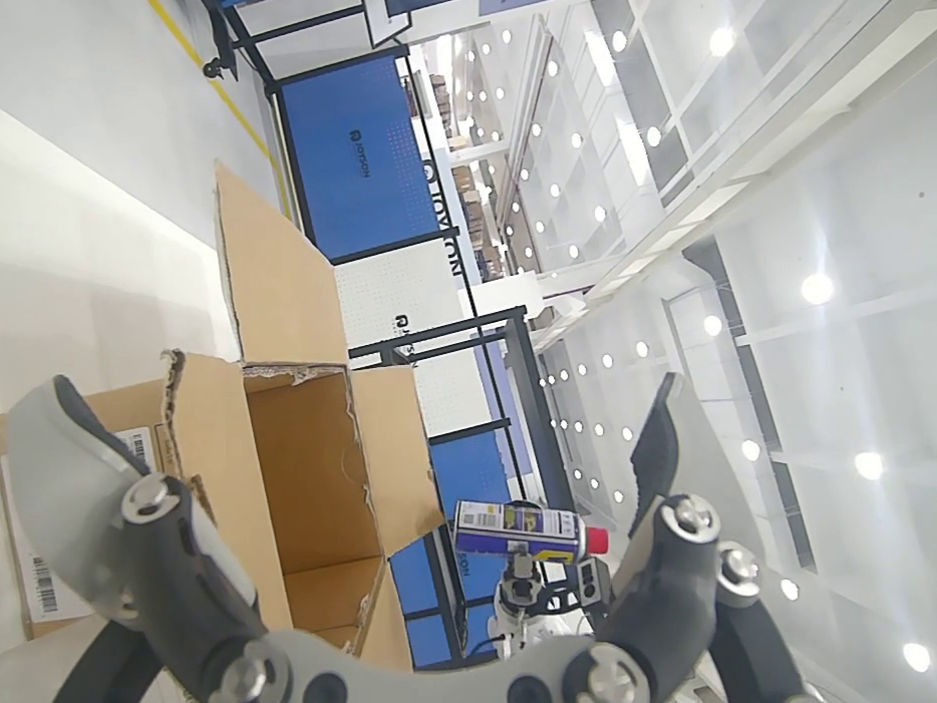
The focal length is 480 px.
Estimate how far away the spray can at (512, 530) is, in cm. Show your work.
True size ≈ 19.8 cm
Edges: (453, 524), (607, 540)
Apparent size = √((607 - 453)² + (540 - 524)²) = 155 px
Distance from the camera = focal length × true size / apparent size = 480 × 19.8 / 155 = 61.3 cm
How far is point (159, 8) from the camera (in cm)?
209.7
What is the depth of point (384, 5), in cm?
265.7
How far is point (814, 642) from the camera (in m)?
5.04
